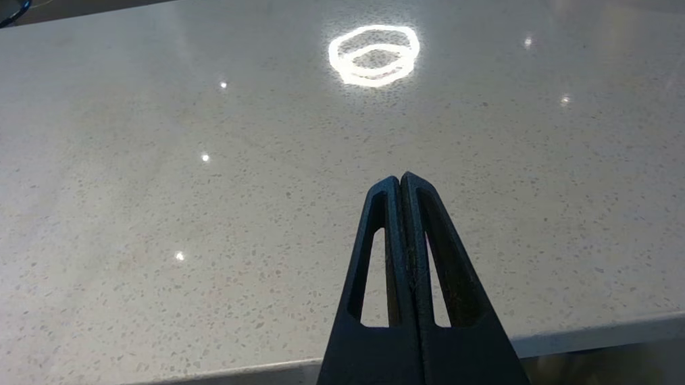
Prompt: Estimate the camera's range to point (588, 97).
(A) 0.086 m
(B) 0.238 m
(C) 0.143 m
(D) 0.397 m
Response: D

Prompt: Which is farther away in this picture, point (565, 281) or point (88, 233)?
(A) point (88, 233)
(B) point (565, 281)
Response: A

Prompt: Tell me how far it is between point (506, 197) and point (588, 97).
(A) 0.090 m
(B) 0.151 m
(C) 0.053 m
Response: B

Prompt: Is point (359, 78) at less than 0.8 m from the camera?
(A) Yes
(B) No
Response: A

